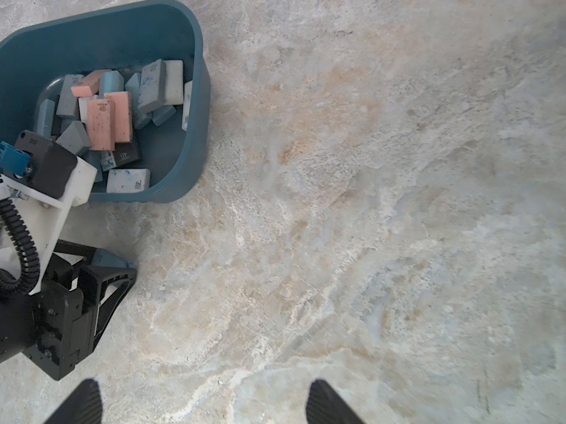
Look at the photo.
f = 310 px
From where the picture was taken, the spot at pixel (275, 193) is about 27.8 centimeters away.
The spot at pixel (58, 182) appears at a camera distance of 17.0 centimeters.
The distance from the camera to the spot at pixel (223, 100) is 29.7 centimeters.
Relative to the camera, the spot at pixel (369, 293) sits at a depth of 25.8 centimeters.
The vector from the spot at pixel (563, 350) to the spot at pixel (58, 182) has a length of 33.8 centimeters.
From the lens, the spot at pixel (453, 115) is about 27.7 centimeters away.
